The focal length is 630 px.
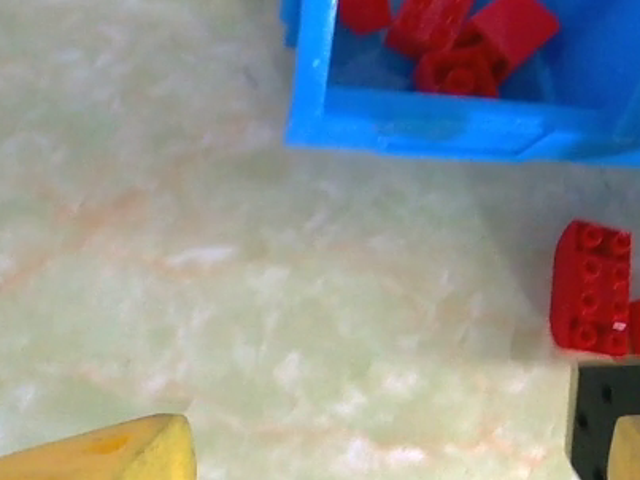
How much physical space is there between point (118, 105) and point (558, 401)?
245mm

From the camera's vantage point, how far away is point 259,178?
0.293 meters

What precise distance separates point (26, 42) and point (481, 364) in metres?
0.254

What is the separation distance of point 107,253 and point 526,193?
20.0 cm

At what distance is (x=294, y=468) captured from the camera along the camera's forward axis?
0.266 m

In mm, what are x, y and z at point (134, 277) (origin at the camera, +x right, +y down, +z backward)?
(-78, 15, -275)

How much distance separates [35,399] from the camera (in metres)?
0.260

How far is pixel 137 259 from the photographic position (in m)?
0.277

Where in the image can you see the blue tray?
(442, 127)

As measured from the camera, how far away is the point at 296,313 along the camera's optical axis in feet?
0.921

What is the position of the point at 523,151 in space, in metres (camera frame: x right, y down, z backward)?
(0.093, -0.040, -0.276)

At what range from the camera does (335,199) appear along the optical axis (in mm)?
296

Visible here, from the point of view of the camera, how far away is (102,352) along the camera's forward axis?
0.876 ft

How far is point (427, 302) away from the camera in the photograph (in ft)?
0.951

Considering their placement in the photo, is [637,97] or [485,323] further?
[485,323]

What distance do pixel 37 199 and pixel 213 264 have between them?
78 mm

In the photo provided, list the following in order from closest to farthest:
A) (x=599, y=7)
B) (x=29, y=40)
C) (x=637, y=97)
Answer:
(x=637, y=97) → (x=599, y=7) → (x=29, y=40)

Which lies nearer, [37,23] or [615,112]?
[615,112]
